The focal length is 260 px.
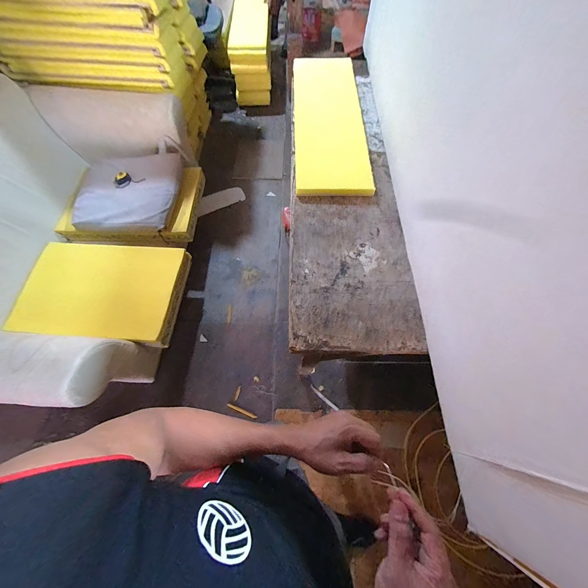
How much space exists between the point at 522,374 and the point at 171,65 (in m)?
2.132

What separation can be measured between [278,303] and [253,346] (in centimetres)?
29.5

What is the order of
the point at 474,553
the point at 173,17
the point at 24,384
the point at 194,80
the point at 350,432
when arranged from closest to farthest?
the point at 350,432, the point at 24,384, the point at 474,553, the point at 173,17, the point at 194,80

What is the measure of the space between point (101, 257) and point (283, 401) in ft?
3.922

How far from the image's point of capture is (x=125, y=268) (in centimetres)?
134.6

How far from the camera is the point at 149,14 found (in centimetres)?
134.9

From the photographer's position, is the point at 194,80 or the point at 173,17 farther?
the point at 194,80

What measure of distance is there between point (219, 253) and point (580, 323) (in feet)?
5.378

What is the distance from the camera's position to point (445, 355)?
0.664 meters

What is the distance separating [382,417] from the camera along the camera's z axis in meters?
1.309

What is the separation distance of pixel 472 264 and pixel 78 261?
1.641 meters

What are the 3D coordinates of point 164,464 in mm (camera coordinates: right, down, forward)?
(-187, 246, 370)

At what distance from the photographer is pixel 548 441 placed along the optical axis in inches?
15.42

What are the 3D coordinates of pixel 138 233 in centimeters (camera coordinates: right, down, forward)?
(-82.4, -32.3, 136.0)

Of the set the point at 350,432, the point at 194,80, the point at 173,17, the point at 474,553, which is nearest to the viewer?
the point at 350,432

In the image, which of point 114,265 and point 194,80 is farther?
point 194,80

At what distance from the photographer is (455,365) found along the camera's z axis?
62.3 centimetres

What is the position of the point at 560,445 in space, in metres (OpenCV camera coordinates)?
(0.391, 0.222, 0.376)

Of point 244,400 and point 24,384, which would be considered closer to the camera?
point 24,384

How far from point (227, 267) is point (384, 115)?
1.162m

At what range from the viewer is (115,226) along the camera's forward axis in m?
1.317

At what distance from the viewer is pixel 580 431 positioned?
356 mm

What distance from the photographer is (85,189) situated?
4.628 feet
